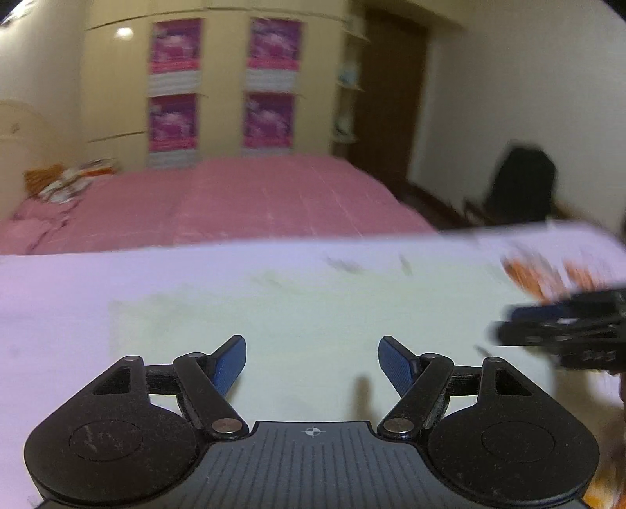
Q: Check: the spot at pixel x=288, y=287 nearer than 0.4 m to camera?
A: Yep.
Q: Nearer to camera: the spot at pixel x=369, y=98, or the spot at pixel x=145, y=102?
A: spot at pixel x=145, y=102
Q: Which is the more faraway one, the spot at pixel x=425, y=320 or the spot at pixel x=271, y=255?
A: spot at pixel x=271, y=255
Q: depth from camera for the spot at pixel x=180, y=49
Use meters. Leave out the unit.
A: 1.523
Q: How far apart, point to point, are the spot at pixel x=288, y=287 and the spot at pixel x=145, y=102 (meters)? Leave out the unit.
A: 2.277
